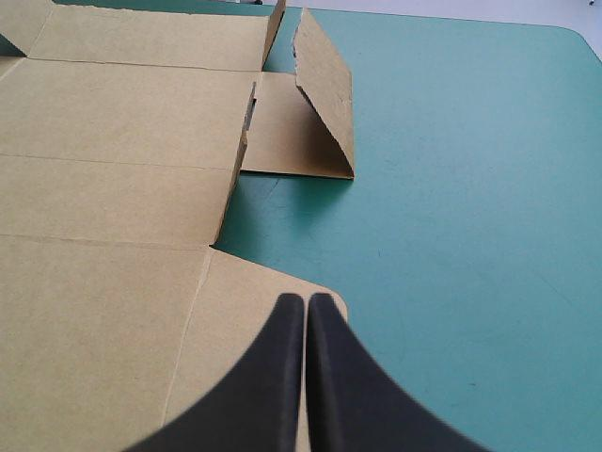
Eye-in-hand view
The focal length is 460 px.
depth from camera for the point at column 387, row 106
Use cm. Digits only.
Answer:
49.5
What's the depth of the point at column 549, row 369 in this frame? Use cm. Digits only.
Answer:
28.1
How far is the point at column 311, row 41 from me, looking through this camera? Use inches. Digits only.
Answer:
17.8
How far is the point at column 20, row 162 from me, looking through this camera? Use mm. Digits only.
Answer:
404
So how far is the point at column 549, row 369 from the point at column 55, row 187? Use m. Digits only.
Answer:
0.380
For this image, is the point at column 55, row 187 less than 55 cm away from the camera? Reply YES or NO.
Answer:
YES.
